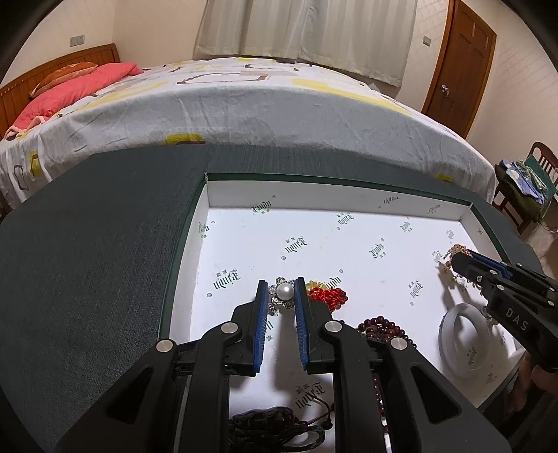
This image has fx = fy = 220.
I need to know: is point (248, 244) over 2.9 inches from the camera? Answer yes or no. Answer: Yes.
Estimate the distance that separates point (384, 129) and point (429, 116). Report lengths in inches. Answer in a sentence. Answer: Taking depth into account, point (384, 129) and point (429, 116) are 77.0 inches apart.
I want the one farther from the camera, point (346, 335) or point (334, 264). Answer in a sentence. Answer: When point (346, 335) and point (334, 264) are compared by camera distance, the farther is point (334, 264).
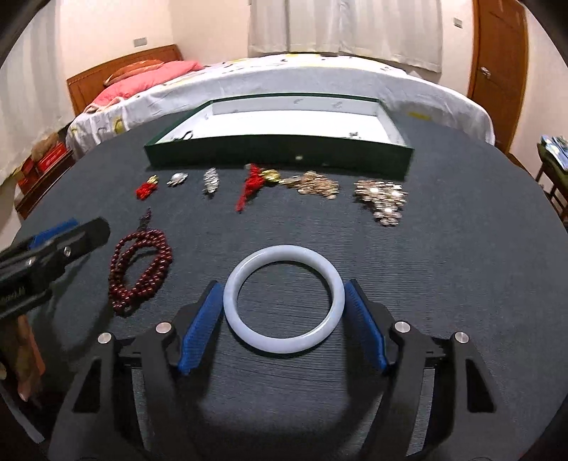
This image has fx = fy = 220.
I need to know: is point (369, 94) over 30 inches from the camera? Answer yes or no. Answer: No.
Estimate the distance that separates point (217, 94) and point (377, 115). Report lengths in inches. Answer in a sentence. Answer: Taking depth into account, point (217, 94) and point (377, 115) are 19.1 inches apart.
I want the one farther from the camera, point (431, 349) or point (377, 115). Answer in a sentence. Answer: When point (431, 349) and point (377, 115) are compared by camera distance, the farther is point (377, 115).
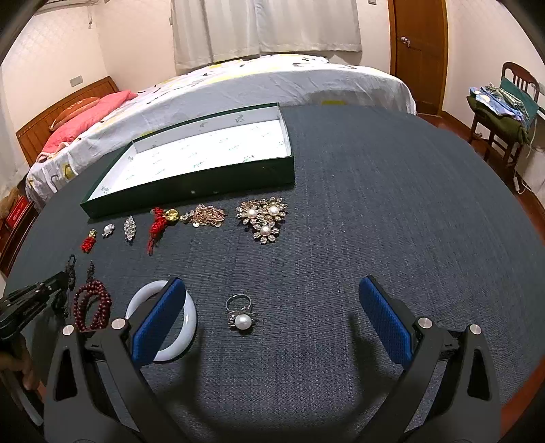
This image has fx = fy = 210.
I need to know: is point (227, 153) over 8 inches from the camera? Answer yes or no. Answer: Yes.
Estimate the distance that separates point (423, 71) and point (447, 214). Report lengths in inches. Answer in a sentence. Answer: Taking depth into account, point (423, 71) and point (447, 214) are 93.3 inches apart.
I want the one farther from the camera, point (396, 59) or point (170, 208). Answer in a sentence. Answer: When point (396, 59) and point (170, 208) are compared by camera distance, the farther is point (396, 59).
